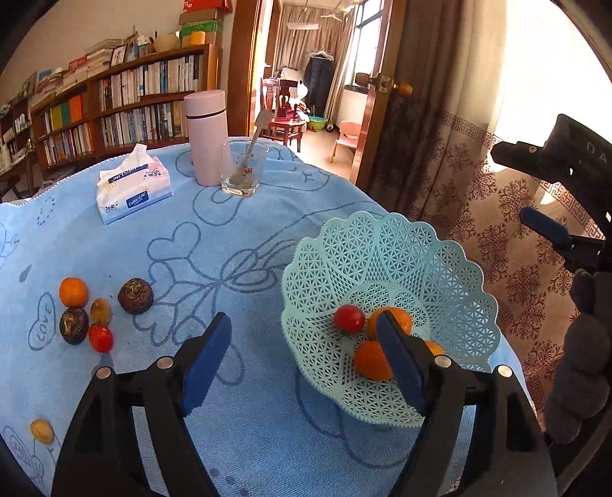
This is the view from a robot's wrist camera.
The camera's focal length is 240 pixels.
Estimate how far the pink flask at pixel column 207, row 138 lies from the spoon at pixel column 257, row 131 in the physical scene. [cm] 8.8 cm
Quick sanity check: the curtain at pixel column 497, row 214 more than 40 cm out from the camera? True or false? True
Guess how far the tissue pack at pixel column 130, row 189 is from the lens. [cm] 26.8 cm
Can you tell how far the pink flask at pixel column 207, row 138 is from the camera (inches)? 12.0 in
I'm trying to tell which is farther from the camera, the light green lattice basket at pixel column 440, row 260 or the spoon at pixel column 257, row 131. The spoon
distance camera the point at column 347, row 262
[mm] 252 mm
